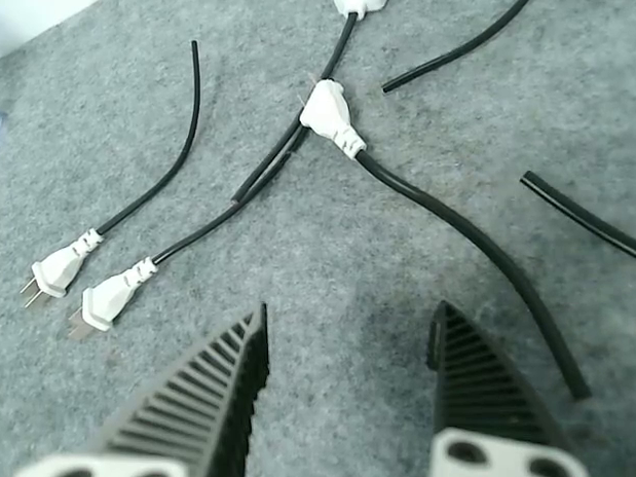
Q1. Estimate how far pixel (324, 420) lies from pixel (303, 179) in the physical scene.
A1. 0.107 metres

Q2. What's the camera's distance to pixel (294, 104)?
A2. 0.243 metres

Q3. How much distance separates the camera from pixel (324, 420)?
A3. 0.168 metres

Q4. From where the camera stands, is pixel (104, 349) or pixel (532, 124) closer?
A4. pixel (532, 124)

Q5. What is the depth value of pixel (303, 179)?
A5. 0.218 metres

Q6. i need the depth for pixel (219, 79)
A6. 0.275 metres

